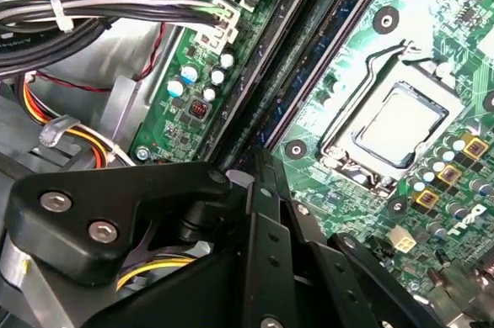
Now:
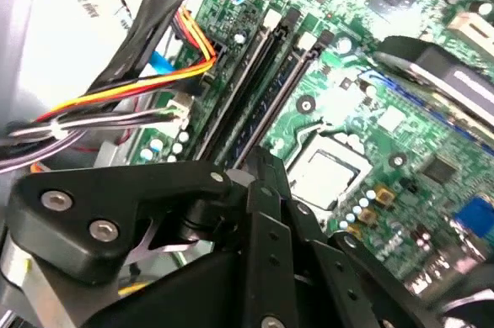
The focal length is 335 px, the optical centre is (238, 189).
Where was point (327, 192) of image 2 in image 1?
[403, 142]
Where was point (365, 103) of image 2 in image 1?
[464, 18]
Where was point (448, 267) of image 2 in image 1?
out of view
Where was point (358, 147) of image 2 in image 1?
[449, 80]
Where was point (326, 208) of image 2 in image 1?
[398, 165]
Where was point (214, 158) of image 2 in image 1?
[261, 96]
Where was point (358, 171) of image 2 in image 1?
[446, 112]
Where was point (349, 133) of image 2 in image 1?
[438, 61]
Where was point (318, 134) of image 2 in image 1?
[399, 60]
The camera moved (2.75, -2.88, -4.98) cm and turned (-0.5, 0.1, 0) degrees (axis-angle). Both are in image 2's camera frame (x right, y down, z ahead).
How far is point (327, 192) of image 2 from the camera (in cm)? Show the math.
In image 1: (403, 142)
Lens distortion: small
Without the rotation = (403, 142) rotated by (0.5, -0.1, 0) degrees = (402, 139)
Disparity in x = 402 − 327 = 75 px
Pixels from centre = 402 − 238 = 164 px
Depth = (focal length × move right − pixels from centre × move ahead) / disparity = (335 × 2.75 − 164 × (-4.98)) / 75 = (921.25 − (-816.72)) / 75 = 1737.97 / 75 = 23.2 cm
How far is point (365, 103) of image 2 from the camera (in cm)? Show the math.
In image 1: (464, 18)
Lens distortion: small
Without the rotation = (464, 18) rotated by (0.5, -0.1, 0) degrees = (464, 15)
Disparity in x = 464 − 365 = 99 px
Pixels from centre = 464 − 238 = 226 px
Depth = (focal length × move right − pixels from centre × move ahead) / disparity = (335 × 2.75 − 226 × (-4.98)) / 99 = (921.25 − (-1125.48)) / 99 = 2046.73 / 99 = 20.7 cm
